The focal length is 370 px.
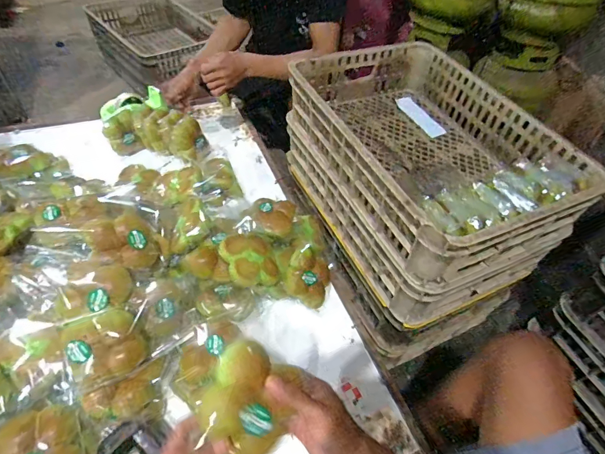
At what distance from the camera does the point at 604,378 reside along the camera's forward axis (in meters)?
0.75

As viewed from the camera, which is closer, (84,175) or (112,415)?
(112,415)

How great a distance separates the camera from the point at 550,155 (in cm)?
75.1

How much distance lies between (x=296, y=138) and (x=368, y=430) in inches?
26.54

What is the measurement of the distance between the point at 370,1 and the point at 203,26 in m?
0.86

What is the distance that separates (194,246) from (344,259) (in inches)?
13.92

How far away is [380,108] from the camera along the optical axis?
1027 millimetres

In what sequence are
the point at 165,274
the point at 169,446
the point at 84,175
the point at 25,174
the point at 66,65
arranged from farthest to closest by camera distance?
the point at 66,65, the point at 84,175, the point at 25,174, the point at 165,274, the point at 169,446

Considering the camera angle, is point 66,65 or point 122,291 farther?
point 66,65

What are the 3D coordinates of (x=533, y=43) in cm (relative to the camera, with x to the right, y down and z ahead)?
(66.7, -52.7, 104.9)

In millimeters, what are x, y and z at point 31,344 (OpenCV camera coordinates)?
(-431, 188, 598)

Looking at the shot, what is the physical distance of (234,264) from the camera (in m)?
0.70

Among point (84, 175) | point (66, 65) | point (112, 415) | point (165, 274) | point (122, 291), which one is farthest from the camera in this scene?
point (66, 65)

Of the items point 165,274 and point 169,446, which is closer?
point 169,446

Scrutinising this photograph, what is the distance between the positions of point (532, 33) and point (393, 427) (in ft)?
3.61

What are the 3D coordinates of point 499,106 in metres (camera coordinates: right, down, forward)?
(0.460, -0.278, 0.846)

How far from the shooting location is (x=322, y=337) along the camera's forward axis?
0.76 meters

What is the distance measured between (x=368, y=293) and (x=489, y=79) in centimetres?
92.2

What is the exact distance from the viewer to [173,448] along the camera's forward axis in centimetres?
38.8

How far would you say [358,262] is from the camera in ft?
2.70

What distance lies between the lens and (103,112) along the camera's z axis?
1072 millimetres

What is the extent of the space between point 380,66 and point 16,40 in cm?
183.6

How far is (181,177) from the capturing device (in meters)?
0.93
